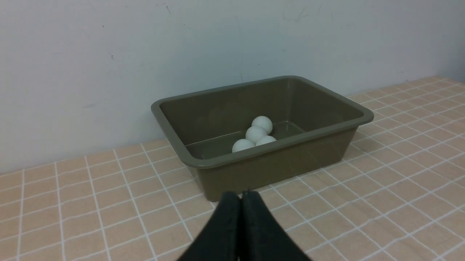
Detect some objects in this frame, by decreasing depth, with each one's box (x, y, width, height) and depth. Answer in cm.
- dark olive bin: [151, 76, 222, 125], 61.0 cm
- white ball: [251, 116, 22, 18], 60.4 cm
- white ball: [246, 126, 21, 18], 56.5 cm
- white ball: [255, 136, 21, 10], 53.7 cm
- white ball: [232, 139, 23, 14], 52.8 cm

